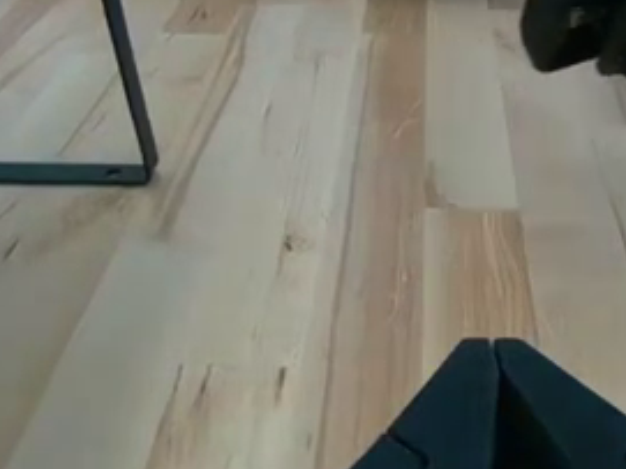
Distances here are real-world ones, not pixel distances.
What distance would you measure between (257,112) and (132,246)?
0.129 m

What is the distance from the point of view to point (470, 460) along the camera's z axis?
0.067m

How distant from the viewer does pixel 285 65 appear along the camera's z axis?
491 millimetres

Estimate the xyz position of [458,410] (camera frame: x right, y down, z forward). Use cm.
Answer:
(1.6, 1.9, 7.9)

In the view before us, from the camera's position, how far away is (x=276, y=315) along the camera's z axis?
309mm

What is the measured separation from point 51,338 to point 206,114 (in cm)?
18.0

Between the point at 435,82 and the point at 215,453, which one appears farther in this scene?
the point at 435,82

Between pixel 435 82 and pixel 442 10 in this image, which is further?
pixel 442 10

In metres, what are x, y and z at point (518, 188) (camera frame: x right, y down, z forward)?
(0.104, -0.023, 0.366)

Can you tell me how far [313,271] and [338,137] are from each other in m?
0.113

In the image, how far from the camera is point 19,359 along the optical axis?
0.301 meters

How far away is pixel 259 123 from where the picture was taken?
1.419 ft

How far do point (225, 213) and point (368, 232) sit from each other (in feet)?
0.230

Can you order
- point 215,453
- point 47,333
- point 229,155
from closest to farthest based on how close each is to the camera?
1. point 215,453
2. point 47,333
3. point 229,155

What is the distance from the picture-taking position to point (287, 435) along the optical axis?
26.1 centimetres

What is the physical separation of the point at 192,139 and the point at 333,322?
0.543 feet

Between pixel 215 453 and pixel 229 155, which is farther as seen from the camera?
pixel 229 155

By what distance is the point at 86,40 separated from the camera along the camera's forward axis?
0.541m

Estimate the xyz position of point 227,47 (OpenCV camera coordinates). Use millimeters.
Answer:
(-55, -125, 518)

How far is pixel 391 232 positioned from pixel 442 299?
5.0cm

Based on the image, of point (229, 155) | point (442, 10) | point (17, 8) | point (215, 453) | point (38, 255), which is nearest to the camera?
point (215, 453)

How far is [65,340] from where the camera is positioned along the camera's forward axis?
307 millimetres

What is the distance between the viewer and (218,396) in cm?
27.8
